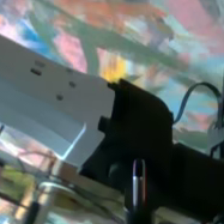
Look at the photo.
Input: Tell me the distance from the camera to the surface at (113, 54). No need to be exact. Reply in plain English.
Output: The camera is separated from the surface at (113, 54) by 120 cm.
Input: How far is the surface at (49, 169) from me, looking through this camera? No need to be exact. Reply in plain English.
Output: Seen from the camera, the surface at (49, 169) lies at a depth of 165 cm.
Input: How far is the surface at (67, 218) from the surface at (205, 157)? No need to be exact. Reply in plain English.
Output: The real-world distance between the surface at (67, 218) and the surface at (205, 157) is approximately 133 cm.
